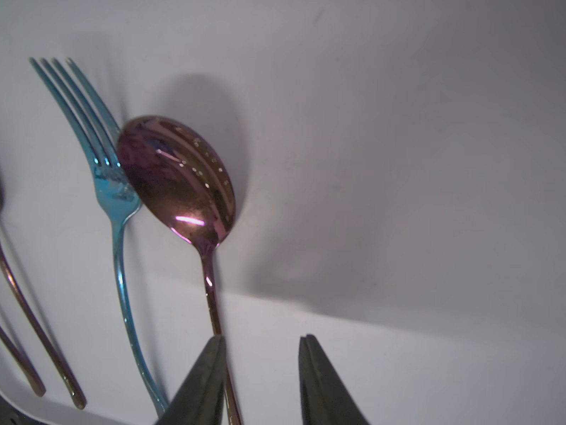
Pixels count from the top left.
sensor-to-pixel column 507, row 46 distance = 7 cm
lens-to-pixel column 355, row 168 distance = 8 cm
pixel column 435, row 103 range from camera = 8 cm
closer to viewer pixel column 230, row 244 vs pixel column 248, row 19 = Pixel column 248, row 19
